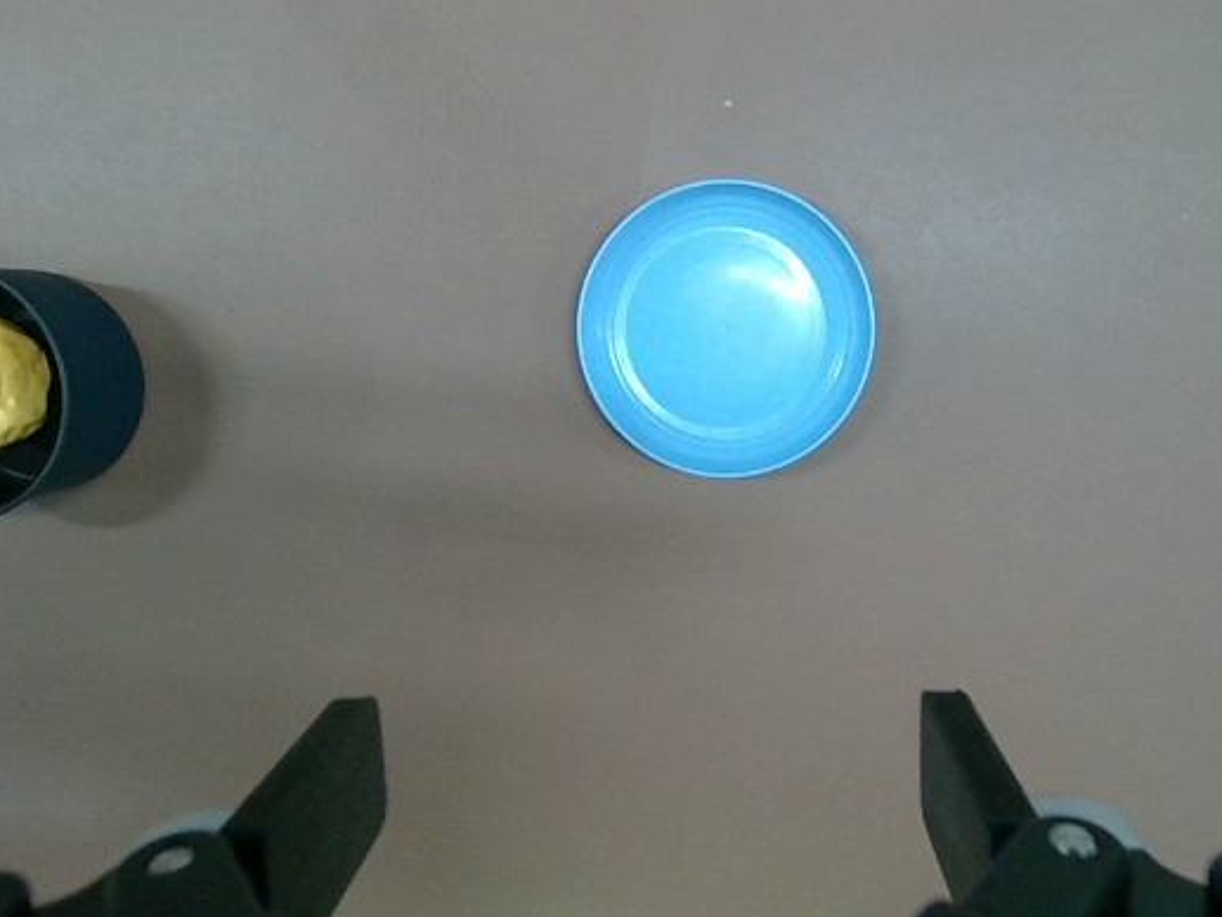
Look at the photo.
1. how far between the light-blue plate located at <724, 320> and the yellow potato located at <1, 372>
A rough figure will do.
Measured in 3D, the distance from the light-blue plate located at <724, 320> to the yellow potato located at <1, 372> is 49 cm.
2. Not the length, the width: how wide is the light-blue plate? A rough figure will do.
The true width of the light-blue plate is 20 cm.
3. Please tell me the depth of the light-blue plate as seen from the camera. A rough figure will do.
The picture puts the light-blue plate at a depth of 62 cm.
